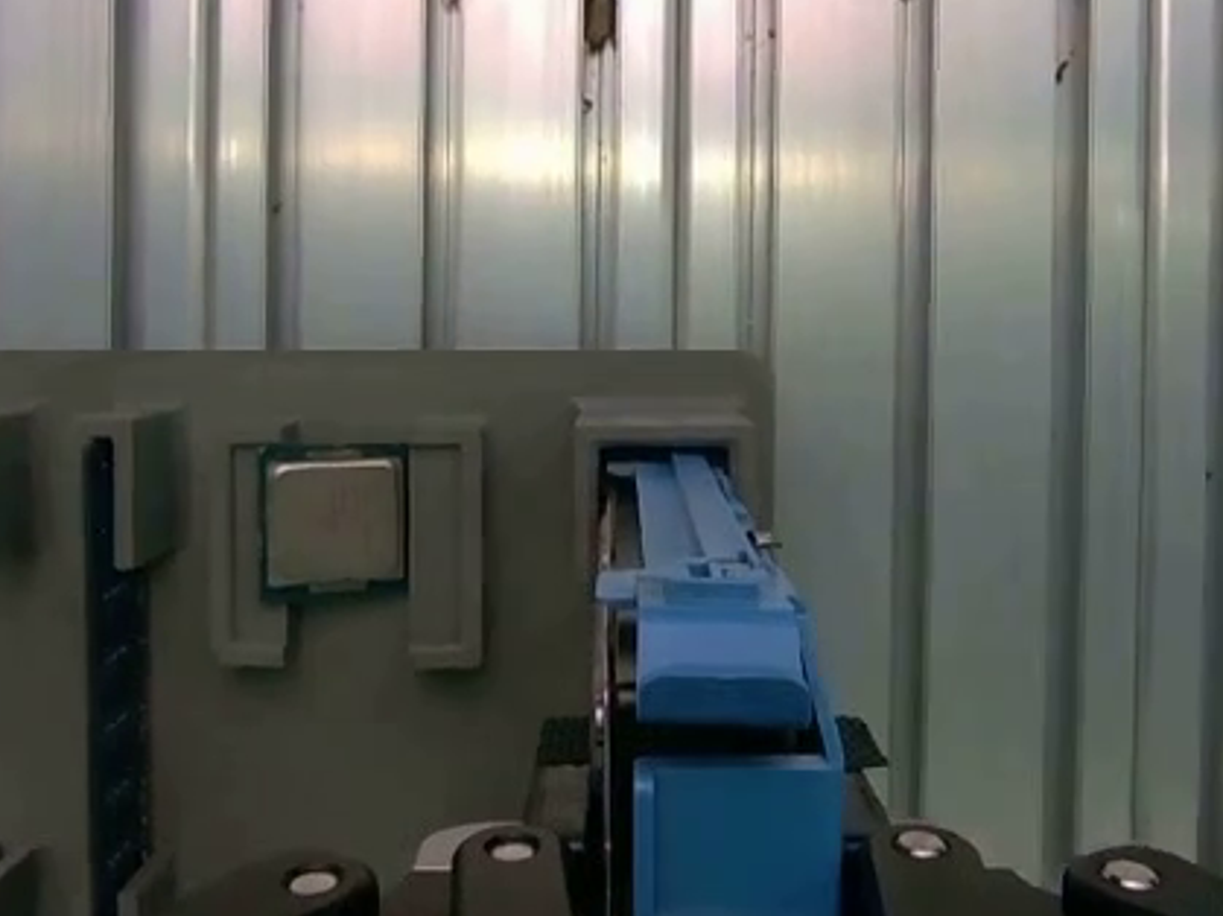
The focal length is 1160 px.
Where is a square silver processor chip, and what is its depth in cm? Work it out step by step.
Location: (334, 509)
Edges: (264, 525), (401, 525)
Apparent size = 401 - 264 = 137 px
Actual size ≈ 3.2 cm
Distance from the camera = focal length × actual size / apparent size = 1160 × 3.2 / 137 = 27.1 cm
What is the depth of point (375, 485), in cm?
27.9
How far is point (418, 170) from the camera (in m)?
0.294
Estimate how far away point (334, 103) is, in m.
0.295
